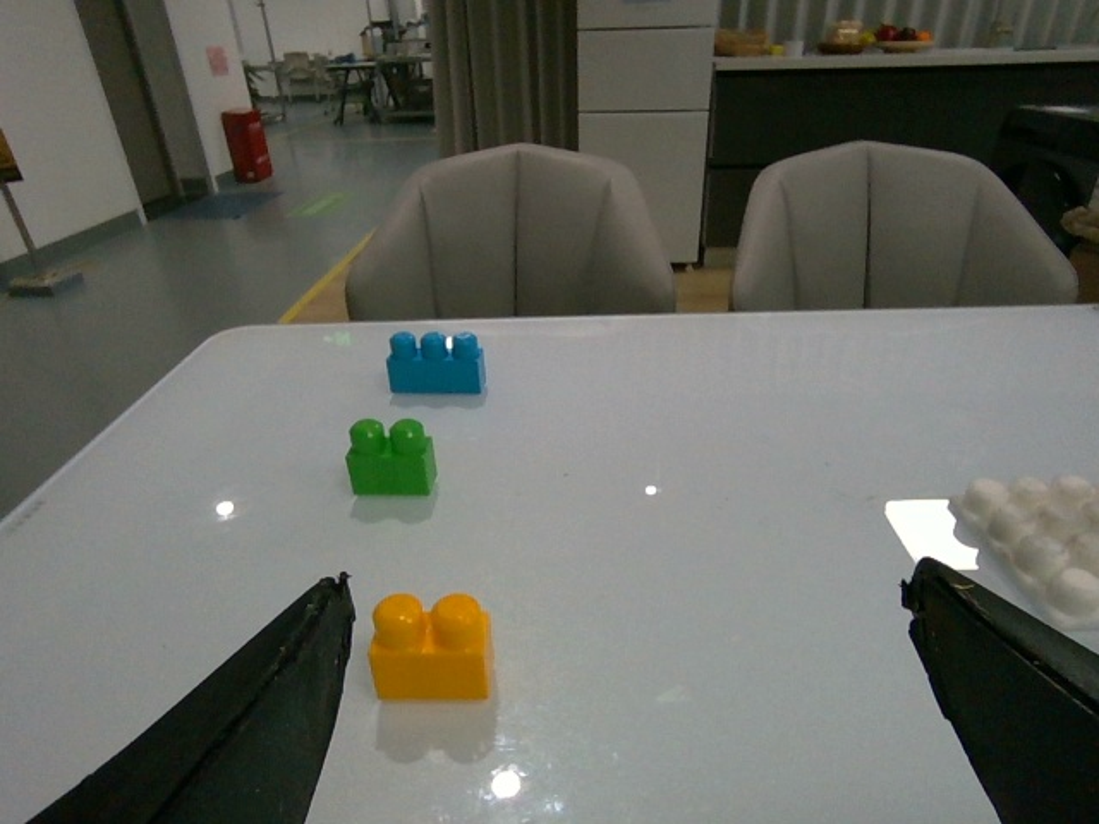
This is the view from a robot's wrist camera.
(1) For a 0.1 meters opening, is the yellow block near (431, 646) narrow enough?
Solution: yes
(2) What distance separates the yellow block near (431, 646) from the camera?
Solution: 14 inches
